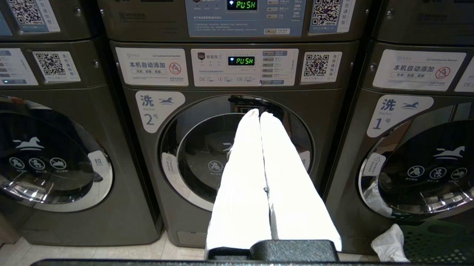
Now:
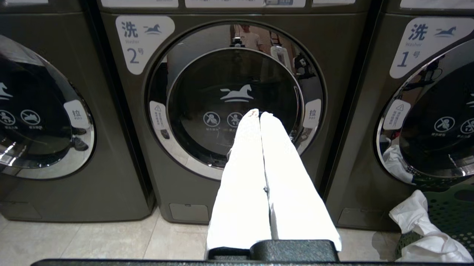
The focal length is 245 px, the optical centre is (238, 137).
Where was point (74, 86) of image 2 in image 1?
[98, 140]
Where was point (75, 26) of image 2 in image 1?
[100, 96]
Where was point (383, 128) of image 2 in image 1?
[363, 174]
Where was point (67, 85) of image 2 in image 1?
[91, 140]
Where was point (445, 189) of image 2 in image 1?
[419, 223]
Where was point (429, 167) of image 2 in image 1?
[405, 204]
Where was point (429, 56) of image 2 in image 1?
[398, 122]
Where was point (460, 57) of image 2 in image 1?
[424, 123]
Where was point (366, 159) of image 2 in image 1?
[350, 197]
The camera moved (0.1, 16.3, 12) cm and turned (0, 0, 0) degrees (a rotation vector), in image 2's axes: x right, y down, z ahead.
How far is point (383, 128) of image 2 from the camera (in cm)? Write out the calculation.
In image 1: (363, 174)
Lens distortion: small
With the camera's turn undone = (363, 174) rotated by (0, 0, 0) degrees = (363, 174)
Parallax in y = 174 - 128 = 46 px
Pixels from centre = 174 - 137 = 37 px
Depth = (focal length * move down - pixels from centre * move ahead) / parallax = (245 * 16.3 - 37 * 12) / 46 = (3993.5 - 444) / 46 = 3549.5 / 46 = 77.2 cm
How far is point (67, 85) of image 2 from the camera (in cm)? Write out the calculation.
In image 1: (91, 140)
Lens distortion: small
With the camera's turn undone = (91, 140) rotated by (0, 0, 0) degrees = (91, 140)
Parallax in y = 140 - 85 = 55 px
Pixels from centre = 140 - 137 = 3 px
Depth = (focal length * move down - pixels from centre * move ahead) / parallax = (245 * 16.3 - 3 * 12) / 55 = (3993.5 - 36) / 55 = 3957.5 / 55 = 72.0 cm
